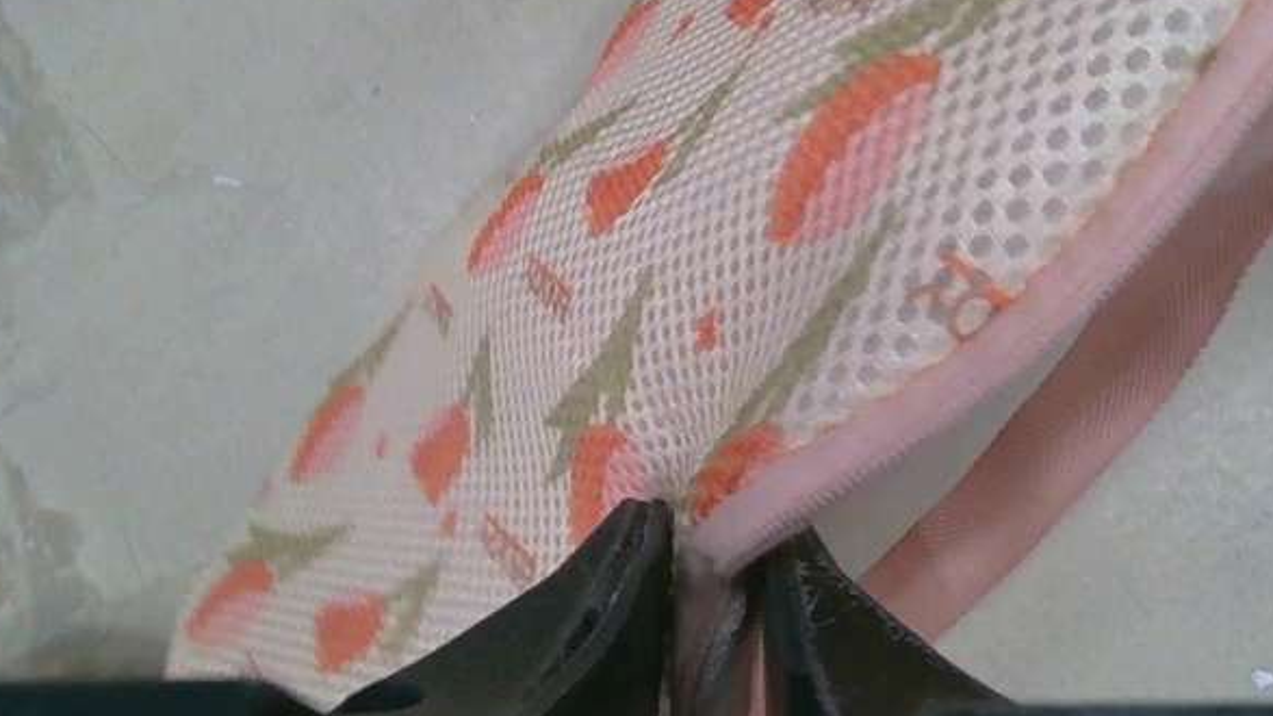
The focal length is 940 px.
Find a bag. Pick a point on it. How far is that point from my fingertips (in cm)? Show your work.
Where the fingertips would meet: pixel (714, 512), depth ~ 14.8 cm
Bag: pixel (922, 161), depth ~ 12.8 cm
Forward = object depth - fingertip depth = 12.8 - 14.8 = -2.0 cm
Right of the fingertips ~ 2.9 cm
Down from the fingertips ~ -5.1 cm
Total distance = sqrt(forward**2 + right**2 + down**2) = sqrt((-2.0)**2 + 2.9**2 + (-5.1)**2) = 6.2 cm
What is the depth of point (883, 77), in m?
0.141
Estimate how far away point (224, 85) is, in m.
0.265
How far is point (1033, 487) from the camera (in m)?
0.241
